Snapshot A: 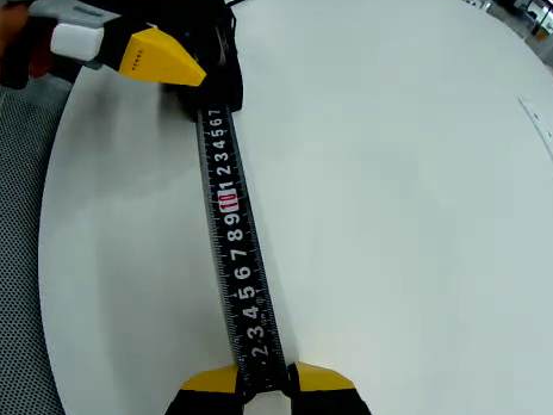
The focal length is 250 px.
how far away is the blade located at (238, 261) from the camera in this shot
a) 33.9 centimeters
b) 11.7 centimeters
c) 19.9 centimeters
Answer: b
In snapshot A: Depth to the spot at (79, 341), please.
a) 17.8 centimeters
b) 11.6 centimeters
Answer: b
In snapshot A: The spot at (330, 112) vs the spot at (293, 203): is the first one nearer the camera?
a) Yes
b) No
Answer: b
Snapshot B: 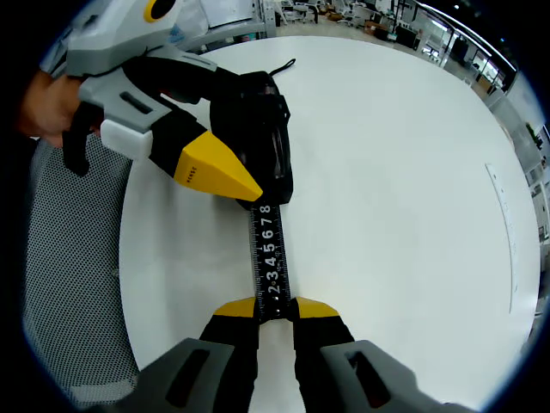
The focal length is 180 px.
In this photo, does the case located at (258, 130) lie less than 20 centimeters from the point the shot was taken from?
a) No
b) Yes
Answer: b
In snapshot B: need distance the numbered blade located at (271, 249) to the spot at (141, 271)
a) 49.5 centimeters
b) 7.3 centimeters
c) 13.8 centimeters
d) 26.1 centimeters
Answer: c
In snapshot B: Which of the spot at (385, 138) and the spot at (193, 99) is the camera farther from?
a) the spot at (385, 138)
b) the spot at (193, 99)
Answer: a
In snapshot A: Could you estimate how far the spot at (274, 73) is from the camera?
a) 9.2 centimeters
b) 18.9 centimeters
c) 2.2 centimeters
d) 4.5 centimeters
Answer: b
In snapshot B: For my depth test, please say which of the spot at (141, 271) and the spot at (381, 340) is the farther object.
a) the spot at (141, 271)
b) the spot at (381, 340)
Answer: a
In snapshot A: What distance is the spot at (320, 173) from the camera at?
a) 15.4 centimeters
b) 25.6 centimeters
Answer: a
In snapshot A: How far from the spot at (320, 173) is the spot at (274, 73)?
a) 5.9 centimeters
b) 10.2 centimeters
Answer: b
